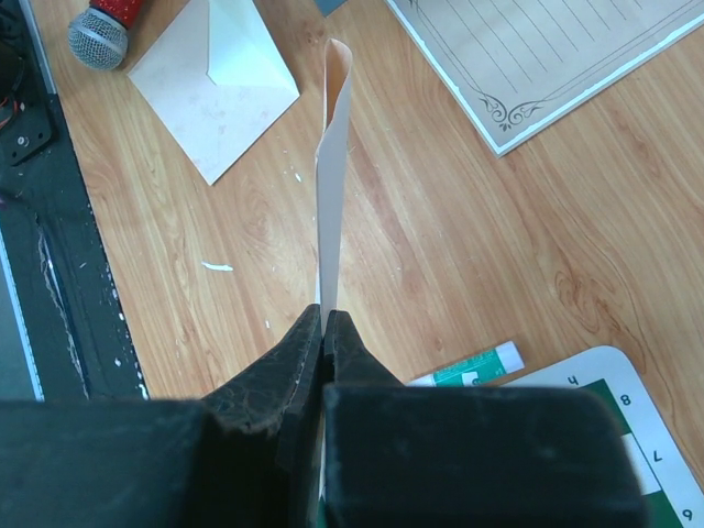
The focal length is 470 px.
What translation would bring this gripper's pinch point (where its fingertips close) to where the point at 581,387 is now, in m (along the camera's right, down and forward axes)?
(0.161, 0.066, 0.167)

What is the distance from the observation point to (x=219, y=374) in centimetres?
40.6

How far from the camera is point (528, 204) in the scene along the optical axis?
338 mm

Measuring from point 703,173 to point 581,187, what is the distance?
0.238ft

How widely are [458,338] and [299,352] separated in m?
0.259

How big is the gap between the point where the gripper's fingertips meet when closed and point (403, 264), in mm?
219

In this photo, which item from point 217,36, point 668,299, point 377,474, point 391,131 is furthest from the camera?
point 217,36

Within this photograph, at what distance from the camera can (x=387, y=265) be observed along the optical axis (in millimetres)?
366

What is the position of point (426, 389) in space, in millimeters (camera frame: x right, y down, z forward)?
(5, 9, 34)

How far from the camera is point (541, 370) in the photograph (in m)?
0.325

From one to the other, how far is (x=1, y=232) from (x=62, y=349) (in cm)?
15.3

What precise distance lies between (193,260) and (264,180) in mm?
98

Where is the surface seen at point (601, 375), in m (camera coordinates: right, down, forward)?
(0.165, 0.074, 0.314)

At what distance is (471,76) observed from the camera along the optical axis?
0.353 meters

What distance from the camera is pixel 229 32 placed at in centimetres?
43.0

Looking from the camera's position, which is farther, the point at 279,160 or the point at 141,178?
the point at 141,178

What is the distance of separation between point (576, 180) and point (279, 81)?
255 millimetres

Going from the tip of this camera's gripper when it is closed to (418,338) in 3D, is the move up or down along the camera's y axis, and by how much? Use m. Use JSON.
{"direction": "down", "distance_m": 0.038}

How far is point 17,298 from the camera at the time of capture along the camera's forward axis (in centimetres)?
48.5

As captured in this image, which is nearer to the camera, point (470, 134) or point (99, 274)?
point (470, 134)

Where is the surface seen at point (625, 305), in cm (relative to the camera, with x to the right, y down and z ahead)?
(18.1, 2.7, 31.4)

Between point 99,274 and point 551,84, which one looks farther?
point 99,274

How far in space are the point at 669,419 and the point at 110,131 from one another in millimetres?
528

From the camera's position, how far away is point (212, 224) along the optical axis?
42.0 centimetres

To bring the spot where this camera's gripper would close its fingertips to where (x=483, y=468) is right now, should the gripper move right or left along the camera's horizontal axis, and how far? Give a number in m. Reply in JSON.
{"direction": "right", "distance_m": 0.016}

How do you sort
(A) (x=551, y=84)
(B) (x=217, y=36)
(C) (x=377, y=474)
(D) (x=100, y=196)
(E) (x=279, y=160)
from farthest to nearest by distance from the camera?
1. (D) (x=100, y=196)
2. (B) (x=217, y=36)
3. (E) (x=279, y=160)
4. (A) (x=551, y=84)
5. (C) (x=377, y=474)

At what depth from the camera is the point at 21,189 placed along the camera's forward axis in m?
0.495
